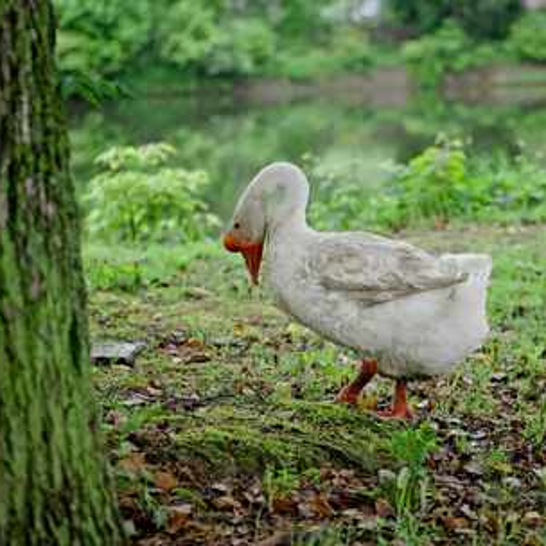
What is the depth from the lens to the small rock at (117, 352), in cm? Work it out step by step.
Edge pixels: (90, 350), (140, 352)
True span across the view ≈ 29.6 cm
Apparent span = √((140 − 90)² + (352 − 350)²) = 50 px
Focal length ≈ 1090 px
Distance from the camera = focal length × true span / apparent span = 1090 × 29.6 / 50 = 645.3 cm
